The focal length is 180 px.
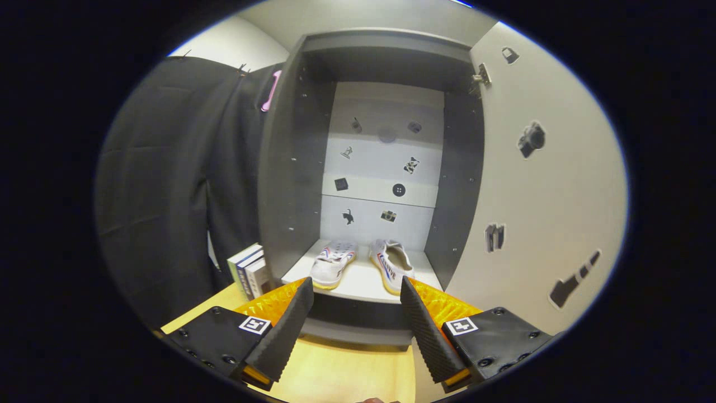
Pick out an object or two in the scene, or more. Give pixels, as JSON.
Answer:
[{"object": "pale wall", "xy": [235, 41]}, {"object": "wooden floor", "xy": [335, 374]}, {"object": "dark cloth wall", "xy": [168, 184]}]

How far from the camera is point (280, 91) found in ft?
0.696

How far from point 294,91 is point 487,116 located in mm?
340

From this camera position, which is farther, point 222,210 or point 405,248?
point 222,210

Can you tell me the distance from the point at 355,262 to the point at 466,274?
289mm

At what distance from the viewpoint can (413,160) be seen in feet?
1.709

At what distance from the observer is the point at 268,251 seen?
286 millimetres

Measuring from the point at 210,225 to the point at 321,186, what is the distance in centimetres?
72.3

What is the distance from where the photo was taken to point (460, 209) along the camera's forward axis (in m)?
0.331

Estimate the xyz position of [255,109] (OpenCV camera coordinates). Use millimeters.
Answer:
(-504, -533, 630)

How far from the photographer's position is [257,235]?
0.726m

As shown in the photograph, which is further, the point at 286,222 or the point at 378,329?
the point at 378,329

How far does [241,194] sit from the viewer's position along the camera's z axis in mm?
698

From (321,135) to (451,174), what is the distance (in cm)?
36.6

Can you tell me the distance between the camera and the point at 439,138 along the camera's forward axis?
491mm

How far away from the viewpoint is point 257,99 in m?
0.622

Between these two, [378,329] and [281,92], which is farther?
[378,329]

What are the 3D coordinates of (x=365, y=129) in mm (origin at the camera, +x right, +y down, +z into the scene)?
(9, -282, 520)
